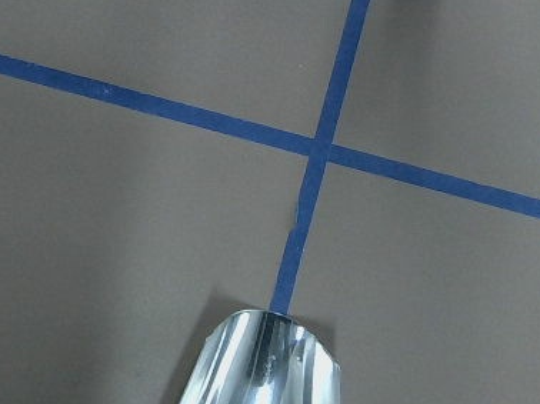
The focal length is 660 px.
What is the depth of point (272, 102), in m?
0.355
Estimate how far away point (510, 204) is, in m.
0.360
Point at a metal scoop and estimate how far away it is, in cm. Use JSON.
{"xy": [263, 393], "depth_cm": 33.0}
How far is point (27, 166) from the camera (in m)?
0.346
